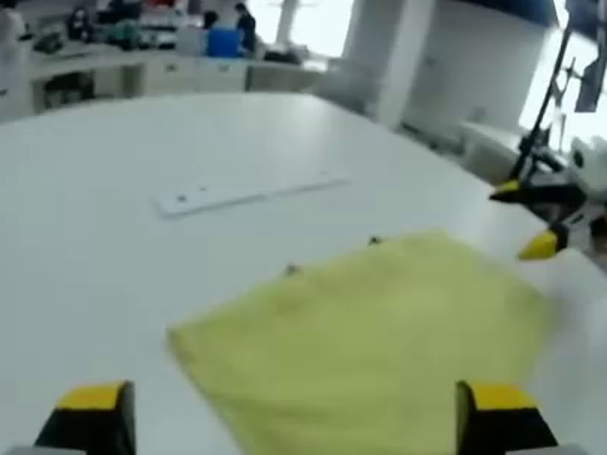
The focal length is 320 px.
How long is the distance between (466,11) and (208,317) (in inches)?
206.47

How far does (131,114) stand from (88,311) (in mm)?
572

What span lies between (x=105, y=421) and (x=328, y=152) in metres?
0.57

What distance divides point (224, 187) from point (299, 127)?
0.37 meters

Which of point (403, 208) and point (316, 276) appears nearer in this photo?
point (316, 276)

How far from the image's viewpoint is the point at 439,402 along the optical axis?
0.19 metres

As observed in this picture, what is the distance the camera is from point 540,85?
9.934 ft

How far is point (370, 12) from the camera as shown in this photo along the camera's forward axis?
12.039 feet

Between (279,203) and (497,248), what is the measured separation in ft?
1.10

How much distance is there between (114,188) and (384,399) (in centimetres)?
36.6

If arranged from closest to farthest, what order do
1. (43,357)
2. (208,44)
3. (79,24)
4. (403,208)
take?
1. (43,357)
2. (403,208)
3. (208,44)
4. (79,24)

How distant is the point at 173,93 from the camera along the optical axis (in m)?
1.96

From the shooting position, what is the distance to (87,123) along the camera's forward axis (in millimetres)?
531

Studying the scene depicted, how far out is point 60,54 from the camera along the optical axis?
327.2 cm

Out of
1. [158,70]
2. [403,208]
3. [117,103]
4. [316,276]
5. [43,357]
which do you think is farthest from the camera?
[158,70]

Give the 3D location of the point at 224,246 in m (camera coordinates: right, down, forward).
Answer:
(-0.075, 0.018, 0.294)

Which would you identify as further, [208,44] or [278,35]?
[278,35]

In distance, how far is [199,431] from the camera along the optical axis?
14.7 centimetres

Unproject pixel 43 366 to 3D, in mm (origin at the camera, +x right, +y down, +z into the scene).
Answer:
(-174, 89, 143)

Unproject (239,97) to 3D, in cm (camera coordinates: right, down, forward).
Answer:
(-18.8, -39.2, 88.6)

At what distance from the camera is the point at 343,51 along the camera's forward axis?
4.18 meters

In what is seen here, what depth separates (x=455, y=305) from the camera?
287 mm

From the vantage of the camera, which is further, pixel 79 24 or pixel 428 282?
pixel 79 24
